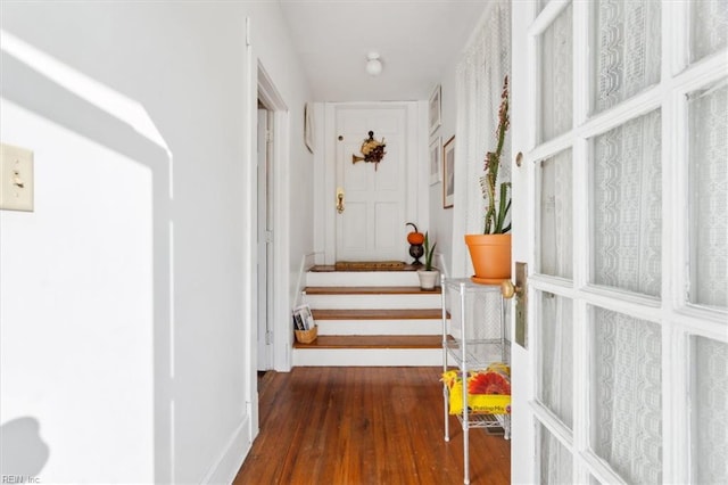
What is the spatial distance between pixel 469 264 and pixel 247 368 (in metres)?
1.56

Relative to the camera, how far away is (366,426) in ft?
6.59

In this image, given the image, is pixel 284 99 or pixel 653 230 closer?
pixel 653 230

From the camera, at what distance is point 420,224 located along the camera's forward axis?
455cm

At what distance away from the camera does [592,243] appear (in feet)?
2.26

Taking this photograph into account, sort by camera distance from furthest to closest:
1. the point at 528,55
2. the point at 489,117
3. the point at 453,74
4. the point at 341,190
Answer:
1. the point at 341,190
2. the point at 453,74
3. the point at 489,117
4. the point at 528,55

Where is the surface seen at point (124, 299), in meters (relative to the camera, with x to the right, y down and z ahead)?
(-0.60, 0.14, 0.94)

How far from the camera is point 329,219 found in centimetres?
459

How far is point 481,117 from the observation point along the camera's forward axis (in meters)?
2.31

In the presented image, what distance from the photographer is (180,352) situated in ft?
3.90

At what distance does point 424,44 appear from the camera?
3078 mm

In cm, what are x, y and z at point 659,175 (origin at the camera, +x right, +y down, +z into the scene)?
(44, -10, 56)

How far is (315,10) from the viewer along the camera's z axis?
8.41 feet

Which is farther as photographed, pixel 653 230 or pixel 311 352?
pixel 311 352

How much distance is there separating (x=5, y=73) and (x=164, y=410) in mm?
900

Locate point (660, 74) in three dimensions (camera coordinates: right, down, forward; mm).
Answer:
(433, -245, 546)

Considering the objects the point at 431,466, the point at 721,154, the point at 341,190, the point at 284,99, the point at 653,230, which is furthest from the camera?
the point at 341,190

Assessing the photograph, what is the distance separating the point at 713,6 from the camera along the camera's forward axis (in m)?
0.48

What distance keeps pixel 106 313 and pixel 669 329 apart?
3.54 ft

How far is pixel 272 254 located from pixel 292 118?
1119 mm

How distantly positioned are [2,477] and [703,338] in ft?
3.58

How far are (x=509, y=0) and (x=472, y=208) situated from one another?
1168mm

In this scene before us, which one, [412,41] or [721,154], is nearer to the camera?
[721,154]
